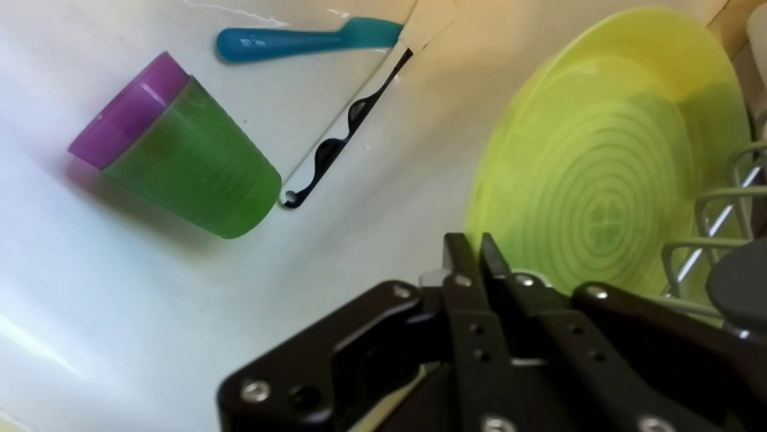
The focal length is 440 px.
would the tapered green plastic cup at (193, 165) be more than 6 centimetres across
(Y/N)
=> Y.
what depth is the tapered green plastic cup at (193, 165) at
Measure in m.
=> 0.245 metres.
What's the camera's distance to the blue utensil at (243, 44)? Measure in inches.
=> 12.2 inches.
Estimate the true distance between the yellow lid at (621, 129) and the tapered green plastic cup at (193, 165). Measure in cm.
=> 22.0 centimetres.
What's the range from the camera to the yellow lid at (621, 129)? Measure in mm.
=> 202 millimetres.
